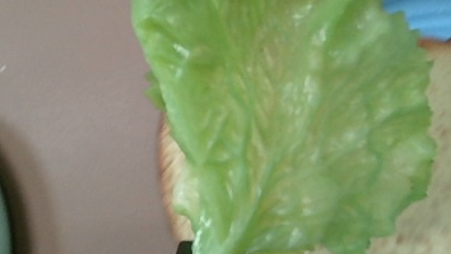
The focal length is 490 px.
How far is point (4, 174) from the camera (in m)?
0.416
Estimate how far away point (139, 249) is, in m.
0.331
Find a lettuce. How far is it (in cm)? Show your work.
Location: (287, 82)
Edge pixels: (186, 161), (430, 120)
Span in the image = √((430 − 186)² + (161 − 120)²) = 247 px
Actual span ≈ 6.9 cm
Depth = focal length × actual span / span in the image = 490 × 6.9 / 247 = 13.7 cm
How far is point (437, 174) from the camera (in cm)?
19.6
